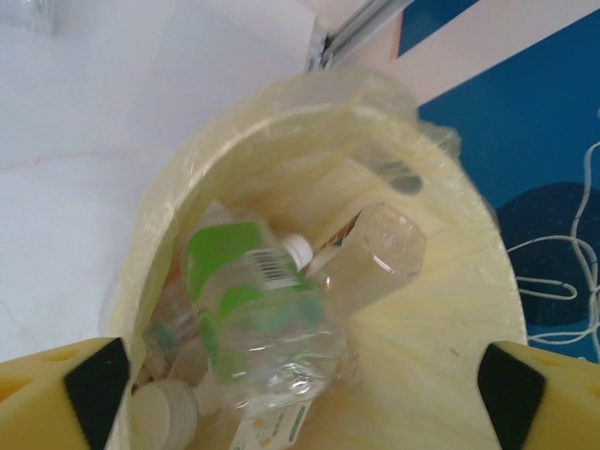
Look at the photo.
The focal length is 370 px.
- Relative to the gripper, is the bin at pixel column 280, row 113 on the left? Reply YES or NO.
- YES
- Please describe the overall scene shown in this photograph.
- The photograph looks down into a round container lined with a pale yellow plastic bag, which holds discarded bottles and other packaging. A pale surface lies to the left, while a blue area with white cables is visible to the right. Two yellow gripper fingers with dark pads extend into view from the lower left and lower right.
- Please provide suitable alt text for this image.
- An overhead view from between two gripper fingers shows plastic bottles and packaging inside a lined waste container.
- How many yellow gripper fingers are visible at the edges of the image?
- Two gripper fingers.
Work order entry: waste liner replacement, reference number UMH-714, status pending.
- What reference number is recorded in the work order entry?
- UMH-714
